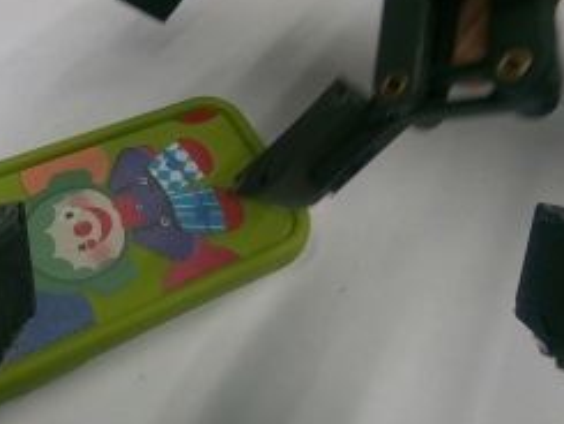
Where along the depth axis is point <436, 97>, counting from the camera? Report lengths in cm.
13.1 cm
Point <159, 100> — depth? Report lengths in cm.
20.8 cm
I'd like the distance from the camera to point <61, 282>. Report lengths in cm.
14.9 cm
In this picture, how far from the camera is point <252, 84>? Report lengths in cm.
22.4 cm
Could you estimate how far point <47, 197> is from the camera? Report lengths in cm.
16.3 cm
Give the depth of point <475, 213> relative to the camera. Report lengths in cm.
21.1 cm
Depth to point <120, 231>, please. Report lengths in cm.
16.2 cm
